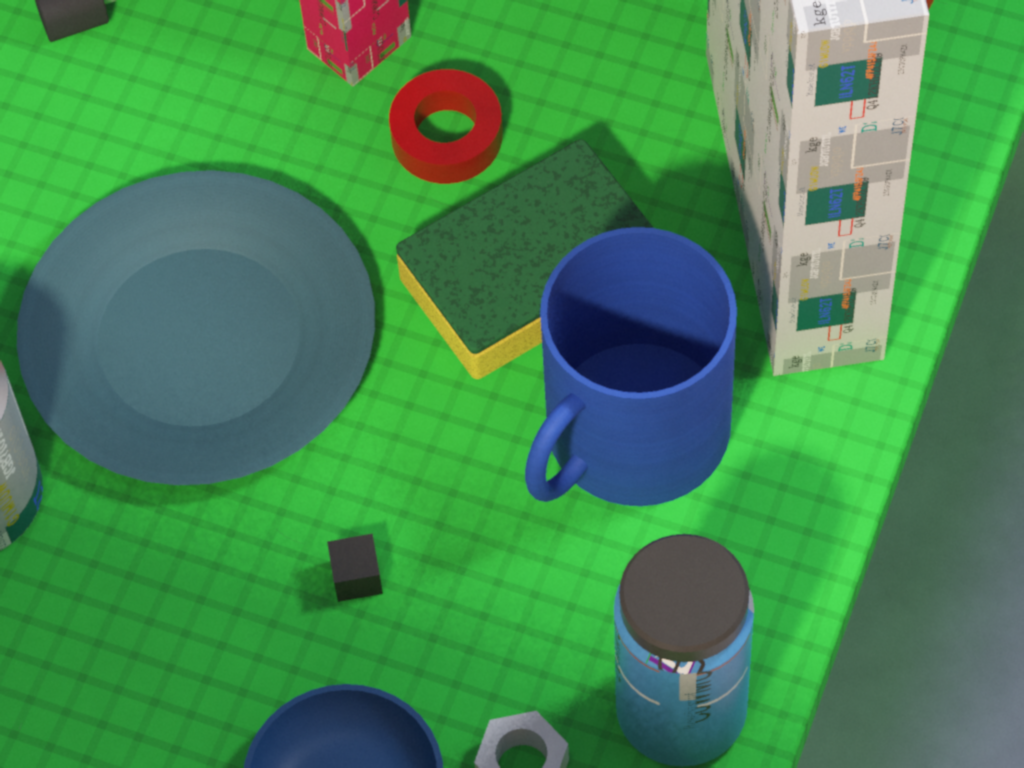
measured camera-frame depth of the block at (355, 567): 1.61 metres
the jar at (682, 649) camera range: 1.46 metres
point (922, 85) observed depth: 1.75 metres
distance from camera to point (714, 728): 1.54 metres
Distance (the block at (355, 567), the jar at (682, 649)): 0.21 metres
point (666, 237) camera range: 1.58 metres
